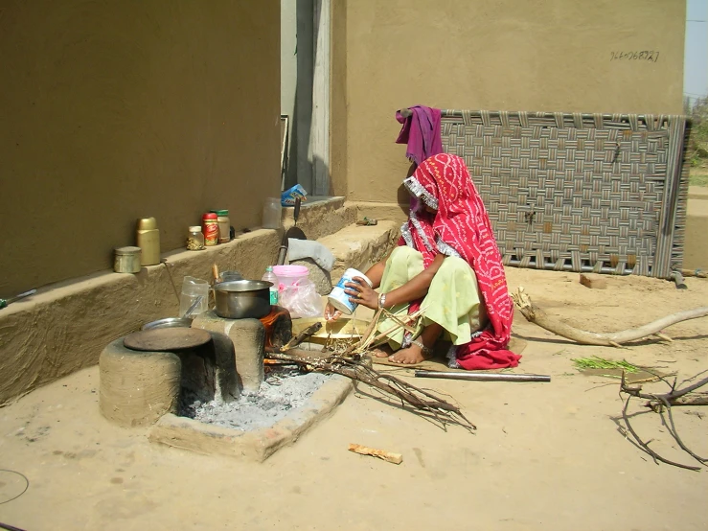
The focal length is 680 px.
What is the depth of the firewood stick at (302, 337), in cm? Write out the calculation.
Edge pixels: (281, 351), (321, 322)
Physical size ≈ 29.4 cm
Apparent size = √((321 − 281)² + (351 − 322)²) = 49 px
Depth = focal length × physical size ÷ apparent size = 680 × 29.4 ÷ 49 = 408.0 cm
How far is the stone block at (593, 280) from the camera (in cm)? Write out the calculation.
Edge pixels: (579, 280), (607, 282)
Physical size ≈ 26.4 cm
Apparent size = √((607 − 579)² + (282 − 280)²) = 28 px
Depth = focal length × physical size ÷ apparent size = 680 × 26.4 ÷ 28 = 641.1 cm
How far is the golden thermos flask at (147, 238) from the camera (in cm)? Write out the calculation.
Edge pixels: (146, 217), (150, 266)
Physical size ≈ 28.0 cm
Apparent size = √((150 − 146)² + (266 − 217)²) = 49 px
Depth = focal length × physical size ÷ apparent size = 680 × 28.0 ÷ 49 = 388.6 cm
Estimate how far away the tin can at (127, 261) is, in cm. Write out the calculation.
Edge pixels: (113, 260), (140, 260)
Physical size ≈ 14.8 cm
Apparent size = 140 − 113 = 27 px
Depth = focal length × physical size ÷ apparent size = 680 × 14.8 ÷ 27 = 372.7 cm
